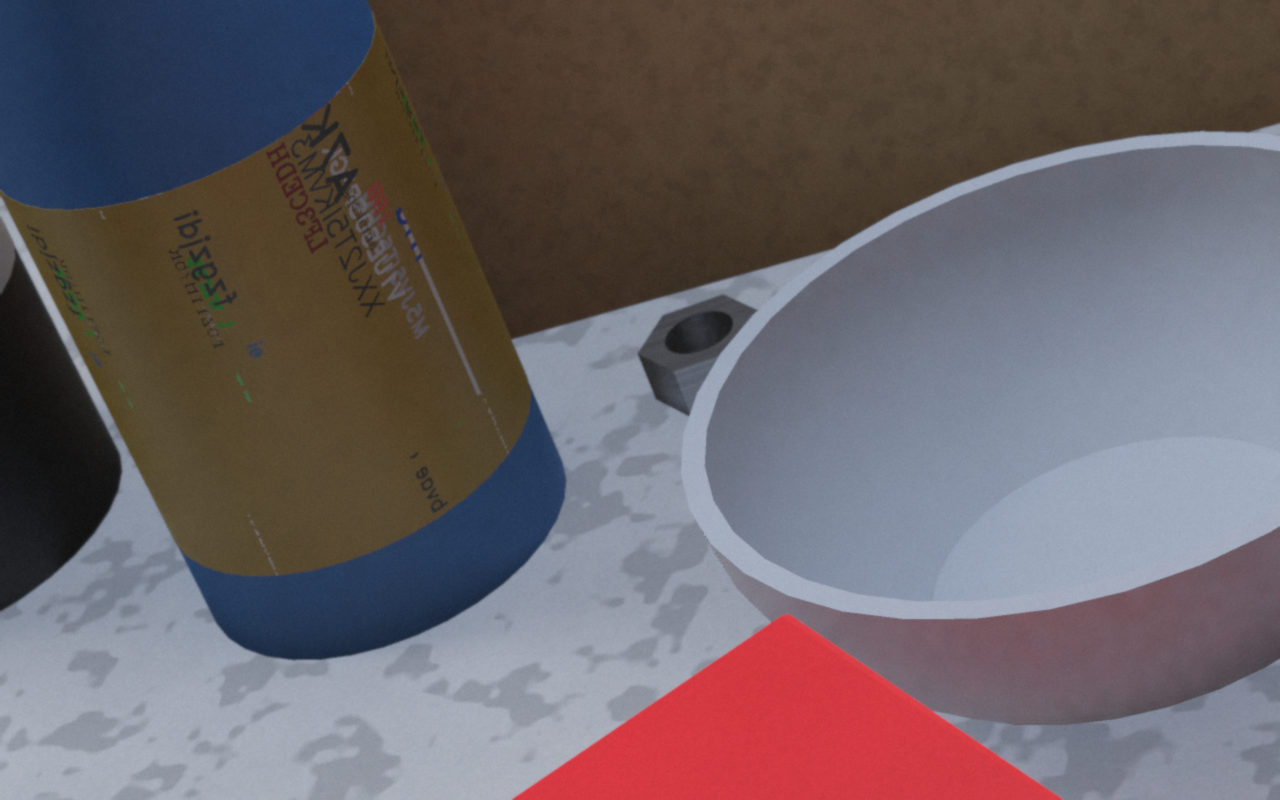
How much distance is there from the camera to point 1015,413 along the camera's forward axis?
0.458 metres

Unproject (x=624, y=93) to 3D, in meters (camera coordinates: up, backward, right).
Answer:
(0.044, -0.512, -0.002)

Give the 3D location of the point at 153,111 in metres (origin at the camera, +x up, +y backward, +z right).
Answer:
(0.035, -0.435, -0.060)

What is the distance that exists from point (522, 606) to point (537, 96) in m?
0.080

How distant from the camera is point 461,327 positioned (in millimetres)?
471

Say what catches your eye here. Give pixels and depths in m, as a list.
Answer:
- bowl (1022, 436): 0.457 m

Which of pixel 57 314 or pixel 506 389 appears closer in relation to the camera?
pixel 506 389

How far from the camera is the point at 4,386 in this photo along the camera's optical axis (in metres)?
0.513

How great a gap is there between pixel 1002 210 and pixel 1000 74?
2.28 inches

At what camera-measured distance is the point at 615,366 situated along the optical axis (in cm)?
51.9

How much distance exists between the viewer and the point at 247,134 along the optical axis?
0.440 m

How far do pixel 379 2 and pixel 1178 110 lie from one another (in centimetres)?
11.6

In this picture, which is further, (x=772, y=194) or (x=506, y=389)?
(x=772, y=194)

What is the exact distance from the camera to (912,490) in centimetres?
45.2

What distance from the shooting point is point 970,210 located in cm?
45.6

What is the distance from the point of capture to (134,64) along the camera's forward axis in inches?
17.09

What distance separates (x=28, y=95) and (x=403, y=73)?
0.275 ft

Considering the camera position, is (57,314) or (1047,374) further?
(57,314)
